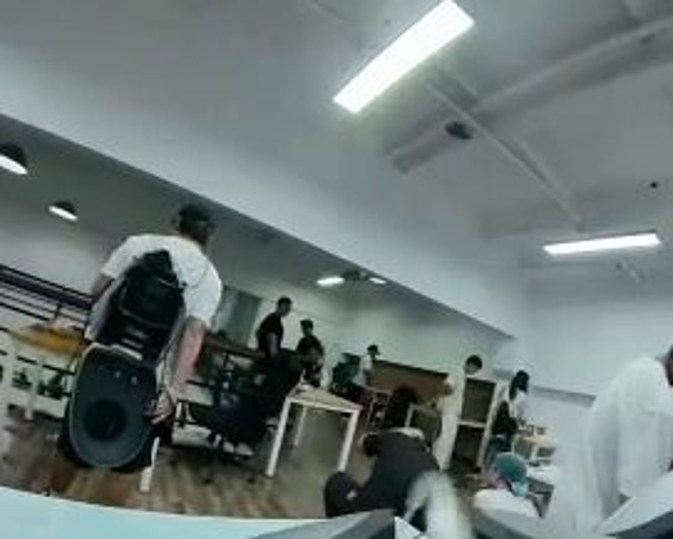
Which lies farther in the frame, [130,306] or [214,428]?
[214,428]

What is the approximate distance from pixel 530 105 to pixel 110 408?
3.374 meters

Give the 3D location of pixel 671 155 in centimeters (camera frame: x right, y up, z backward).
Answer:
(295.2, 119.4, -256.5)

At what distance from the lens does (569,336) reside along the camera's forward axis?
418.8 cm

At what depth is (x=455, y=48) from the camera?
277.8 cm

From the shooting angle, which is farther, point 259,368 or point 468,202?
point 468,202

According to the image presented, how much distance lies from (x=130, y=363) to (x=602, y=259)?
5.070 m

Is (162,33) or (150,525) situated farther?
(162,33)

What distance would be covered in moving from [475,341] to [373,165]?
2685 millimetres

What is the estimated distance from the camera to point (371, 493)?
1455 millimetres

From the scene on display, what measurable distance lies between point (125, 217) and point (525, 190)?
4.998 metres

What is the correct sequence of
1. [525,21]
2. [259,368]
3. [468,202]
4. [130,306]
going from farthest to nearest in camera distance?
1. [468,202]
2. [259,368]
3. [525,21]
4. [130,306]

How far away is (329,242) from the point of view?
389.9 cm

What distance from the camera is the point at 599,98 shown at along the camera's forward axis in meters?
2.527

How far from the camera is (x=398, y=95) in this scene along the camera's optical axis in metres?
3.406

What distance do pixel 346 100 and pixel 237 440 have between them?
2513mm

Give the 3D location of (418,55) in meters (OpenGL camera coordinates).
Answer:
(0.409, 1.209, -1.975)

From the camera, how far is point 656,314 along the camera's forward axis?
3.491 m

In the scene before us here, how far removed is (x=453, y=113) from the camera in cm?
332.8

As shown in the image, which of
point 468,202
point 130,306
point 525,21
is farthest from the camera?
point 468,202

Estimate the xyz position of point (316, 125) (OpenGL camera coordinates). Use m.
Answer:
(-0.230, 1.473, -3.863)

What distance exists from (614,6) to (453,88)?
149.1 centimetres

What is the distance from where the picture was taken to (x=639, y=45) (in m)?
1.951
